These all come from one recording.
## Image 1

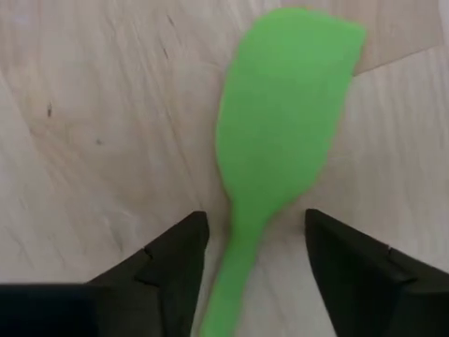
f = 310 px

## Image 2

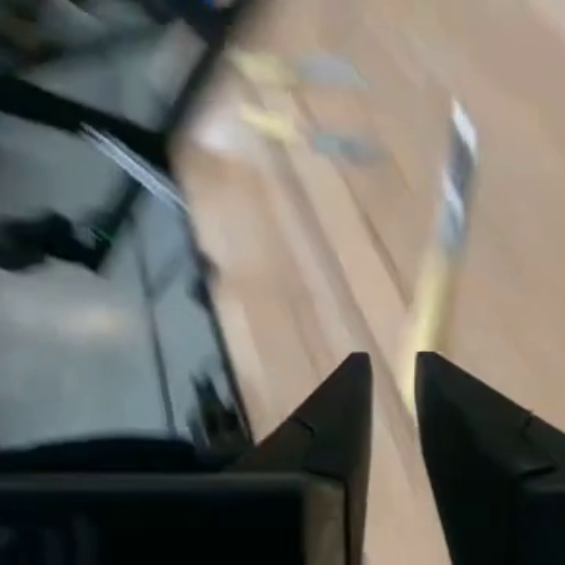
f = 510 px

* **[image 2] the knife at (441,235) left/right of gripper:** right
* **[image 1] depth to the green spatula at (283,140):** 3 inches
